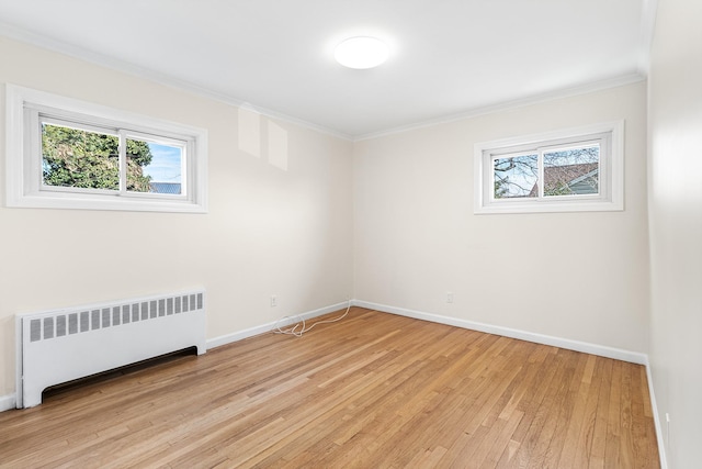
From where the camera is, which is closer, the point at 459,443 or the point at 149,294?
the point at 459,443

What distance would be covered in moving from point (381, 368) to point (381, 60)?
2.51m

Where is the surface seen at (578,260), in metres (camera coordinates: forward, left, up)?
(3.20, -2.19, -0.25)

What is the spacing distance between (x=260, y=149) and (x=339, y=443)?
3006 millimetres

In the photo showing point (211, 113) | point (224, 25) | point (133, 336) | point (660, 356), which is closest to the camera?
point (660, 356)

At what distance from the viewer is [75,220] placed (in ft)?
8.27

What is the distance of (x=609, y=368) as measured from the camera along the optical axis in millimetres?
2828

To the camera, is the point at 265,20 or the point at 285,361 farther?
the point at 285,361

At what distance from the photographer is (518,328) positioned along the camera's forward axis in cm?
358

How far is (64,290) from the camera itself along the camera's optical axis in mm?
2469

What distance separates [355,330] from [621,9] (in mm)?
3521

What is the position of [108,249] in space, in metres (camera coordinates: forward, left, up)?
(2.68, 1.96, -0.12)

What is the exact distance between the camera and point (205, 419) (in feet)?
6.97

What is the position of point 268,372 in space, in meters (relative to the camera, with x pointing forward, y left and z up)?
(2.79, 0.70, -1.16)

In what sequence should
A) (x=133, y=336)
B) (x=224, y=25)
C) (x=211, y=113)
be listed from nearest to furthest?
(x=224, y=25) < (x=133, y=336) < (x=211, y=113)

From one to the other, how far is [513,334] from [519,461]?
2.06 metres

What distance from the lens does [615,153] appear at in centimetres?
299

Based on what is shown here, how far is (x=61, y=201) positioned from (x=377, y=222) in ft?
11.2

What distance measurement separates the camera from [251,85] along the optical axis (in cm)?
315

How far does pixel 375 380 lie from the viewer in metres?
2.65

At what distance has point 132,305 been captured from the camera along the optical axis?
272 centimetres

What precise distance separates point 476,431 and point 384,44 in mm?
2644
